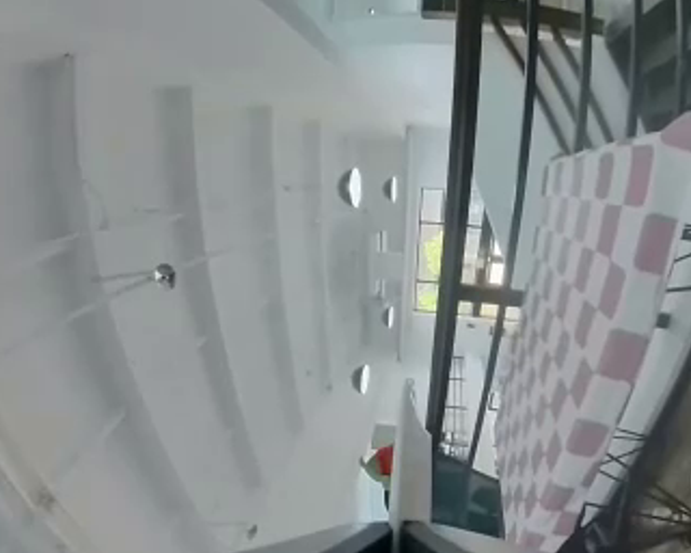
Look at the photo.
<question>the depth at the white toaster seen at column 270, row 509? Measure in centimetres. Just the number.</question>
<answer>no white toaster in this image</answer>
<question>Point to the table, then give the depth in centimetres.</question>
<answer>column 586, row 322, 52.2 cm</answer>
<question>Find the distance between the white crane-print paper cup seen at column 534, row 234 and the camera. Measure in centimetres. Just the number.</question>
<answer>not in view</answer>
